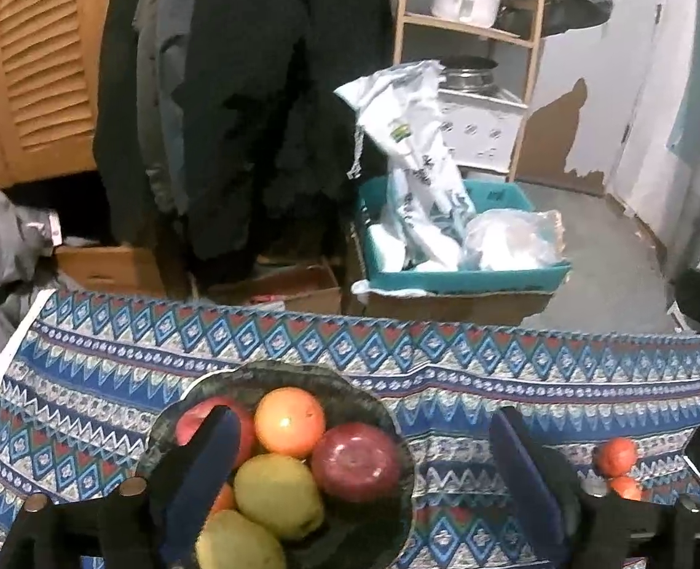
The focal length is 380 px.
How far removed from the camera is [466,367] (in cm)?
38.8

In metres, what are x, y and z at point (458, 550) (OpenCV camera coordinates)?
(0.087, 0.216, 0.243)

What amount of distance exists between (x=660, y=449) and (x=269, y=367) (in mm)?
491

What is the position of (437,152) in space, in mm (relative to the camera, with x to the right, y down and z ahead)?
(159, -244, 652)

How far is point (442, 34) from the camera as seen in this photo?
0.84 metres

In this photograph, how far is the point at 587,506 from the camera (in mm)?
60

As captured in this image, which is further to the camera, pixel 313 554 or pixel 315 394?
pixel 315 394

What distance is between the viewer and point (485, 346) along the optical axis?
1.346ft

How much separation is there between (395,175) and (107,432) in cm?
52.2

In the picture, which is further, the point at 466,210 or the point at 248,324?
the point at 466,210

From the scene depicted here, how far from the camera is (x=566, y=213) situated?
57.53 inches

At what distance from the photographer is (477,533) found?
25.7 centimetres

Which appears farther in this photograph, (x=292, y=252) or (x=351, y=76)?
(x=292, y=252)

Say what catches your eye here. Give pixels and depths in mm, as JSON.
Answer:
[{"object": "blue patterned tablecloth", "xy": [488, 361], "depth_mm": 400}]

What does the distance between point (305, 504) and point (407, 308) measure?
0.38 metres

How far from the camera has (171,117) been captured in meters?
0.48

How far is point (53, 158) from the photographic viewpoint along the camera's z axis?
587 mm

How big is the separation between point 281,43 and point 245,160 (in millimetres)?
189
